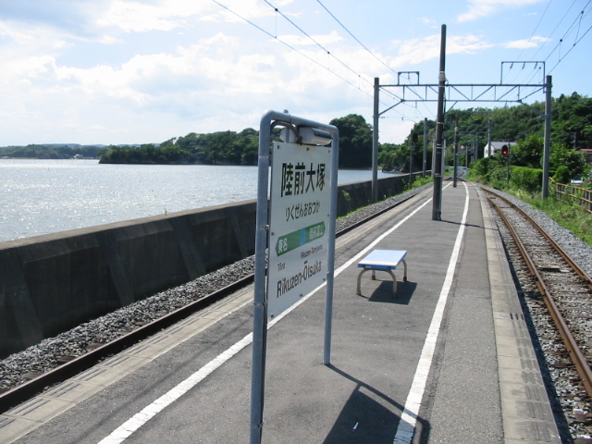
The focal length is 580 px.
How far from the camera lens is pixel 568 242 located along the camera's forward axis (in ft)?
55.6

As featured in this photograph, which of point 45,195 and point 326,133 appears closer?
point 326,133

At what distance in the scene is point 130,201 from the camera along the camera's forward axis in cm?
4284

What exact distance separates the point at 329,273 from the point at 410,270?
5.79 meters

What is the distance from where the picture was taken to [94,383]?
18.3 feet

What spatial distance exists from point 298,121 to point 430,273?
24.2ft

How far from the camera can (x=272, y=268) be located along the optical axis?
13.9 feet

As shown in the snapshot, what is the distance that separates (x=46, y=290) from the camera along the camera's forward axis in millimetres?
7141

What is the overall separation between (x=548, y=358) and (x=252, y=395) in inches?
173

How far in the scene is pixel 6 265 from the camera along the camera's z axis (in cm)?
652

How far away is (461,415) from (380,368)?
3.93 ft

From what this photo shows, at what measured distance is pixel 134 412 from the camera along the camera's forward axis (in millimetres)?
4914

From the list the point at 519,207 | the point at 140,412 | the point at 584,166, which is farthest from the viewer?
the point at 584,166

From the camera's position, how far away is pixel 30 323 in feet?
22.3

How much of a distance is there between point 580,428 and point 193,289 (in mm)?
6424

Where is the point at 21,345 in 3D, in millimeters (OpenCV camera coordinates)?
(-3097, 1394, 6566)

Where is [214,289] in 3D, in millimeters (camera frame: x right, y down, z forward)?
(-1404, 1150, 9977)

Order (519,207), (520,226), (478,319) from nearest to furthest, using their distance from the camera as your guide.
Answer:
(478,319), (520,226), (519,207)

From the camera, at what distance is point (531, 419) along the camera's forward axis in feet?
16.1

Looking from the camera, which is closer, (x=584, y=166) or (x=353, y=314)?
(x=353, y=314)

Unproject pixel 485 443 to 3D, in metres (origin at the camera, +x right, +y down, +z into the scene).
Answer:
(1.47, 1.72, 4.52)

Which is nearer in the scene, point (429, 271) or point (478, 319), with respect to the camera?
point (478, 319)

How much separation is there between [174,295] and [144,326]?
198cm
